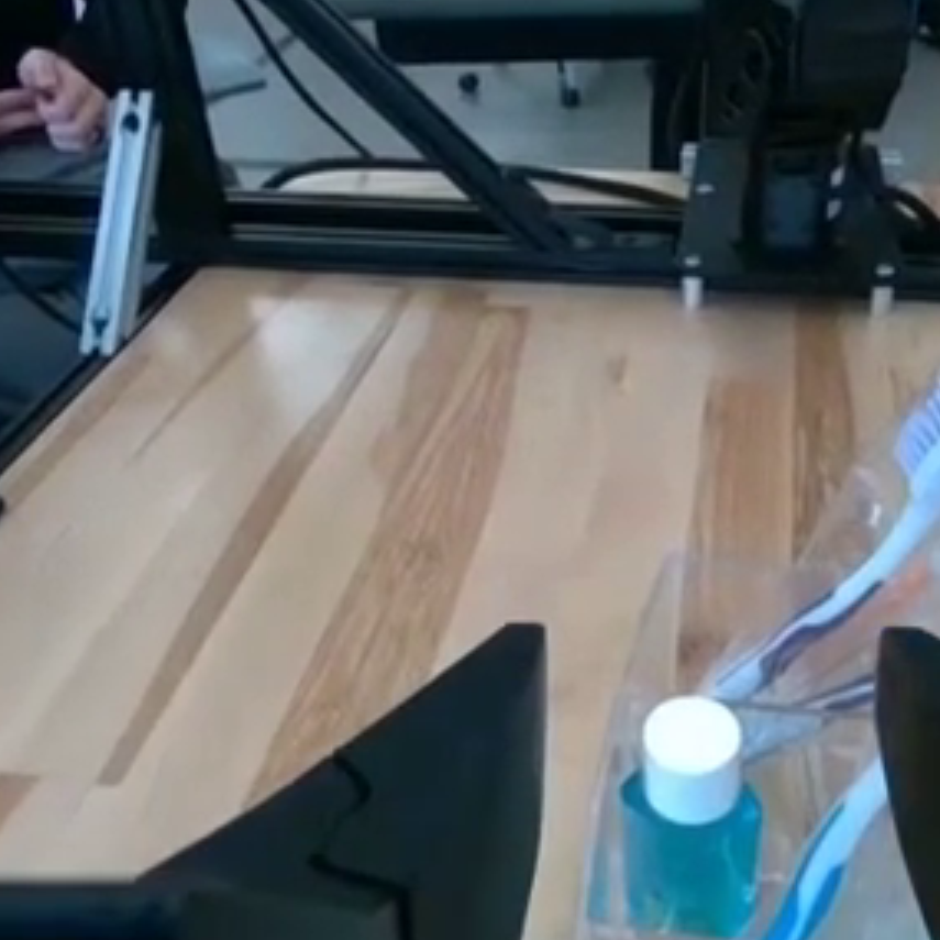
Would cropping away the right half of the photo leave the white cap located at [694, 730] in it?

no

To slide the white cap located at [694, 730] away from the centre of the photo, which side of it should you push on, left or right?

left

